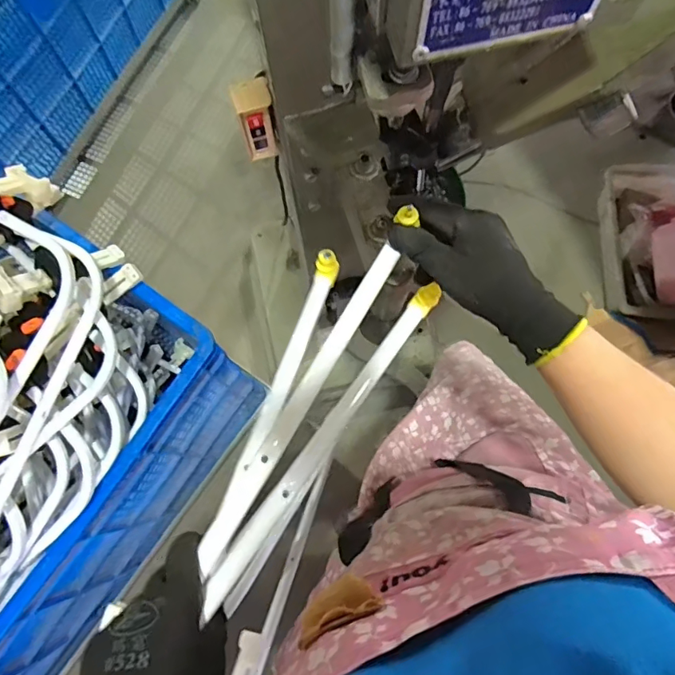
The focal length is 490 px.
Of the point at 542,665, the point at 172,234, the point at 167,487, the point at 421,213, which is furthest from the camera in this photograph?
the point at 172,234

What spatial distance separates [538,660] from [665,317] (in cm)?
154.1

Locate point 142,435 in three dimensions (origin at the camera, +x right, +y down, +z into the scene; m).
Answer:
(-0.299, 0.150, 0.756)

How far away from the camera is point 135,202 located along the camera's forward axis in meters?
1.590

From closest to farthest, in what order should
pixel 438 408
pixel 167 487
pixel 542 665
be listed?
pixel 542 665 → pixel 438 408 → pixel 167 487

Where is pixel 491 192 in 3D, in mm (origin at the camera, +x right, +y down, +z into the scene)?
(403, -378, 1285)

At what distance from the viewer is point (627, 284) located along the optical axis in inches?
56.97

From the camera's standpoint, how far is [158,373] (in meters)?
1.207

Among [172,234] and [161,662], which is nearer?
[161,662]

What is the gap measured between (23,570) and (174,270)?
2.974ft

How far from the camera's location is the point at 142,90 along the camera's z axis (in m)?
1.713

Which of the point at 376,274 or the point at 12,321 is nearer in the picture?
the point at 376,274

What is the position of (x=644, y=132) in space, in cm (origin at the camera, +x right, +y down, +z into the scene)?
(104.2, -69.8, 167.3)

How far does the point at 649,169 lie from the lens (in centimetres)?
148.4

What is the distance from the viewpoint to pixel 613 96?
0.745ft

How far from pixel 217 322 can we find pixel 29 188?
0.789m

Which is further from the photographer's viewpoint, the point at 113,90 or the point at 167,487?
the point at 113,90

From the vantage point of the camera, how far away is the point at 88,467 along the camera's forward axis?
26.72 inches

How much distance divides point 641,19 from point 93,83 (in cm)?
168.2

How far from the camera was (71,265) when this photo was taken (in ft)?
2.172

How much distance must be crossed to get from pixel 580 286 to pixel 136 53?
1.630 m

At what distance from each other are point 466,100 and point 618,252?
53.25 inches

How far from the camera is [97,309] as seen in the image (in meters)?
0.688
